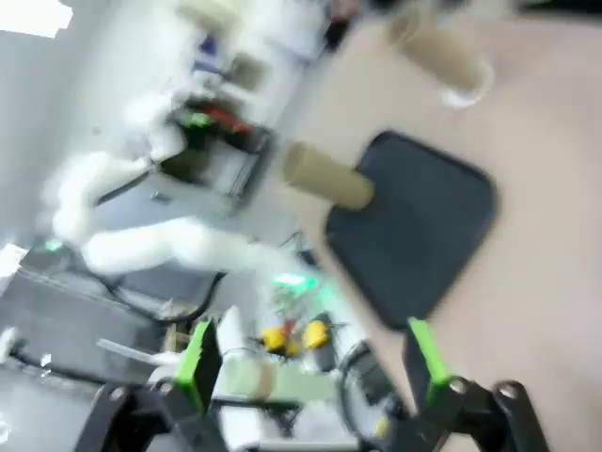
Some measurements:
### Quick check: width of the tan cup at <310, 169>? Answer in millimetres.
65 mm, roughly.

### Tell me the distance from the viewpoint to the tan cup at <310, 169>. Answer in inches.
The depth is 21.2 in.

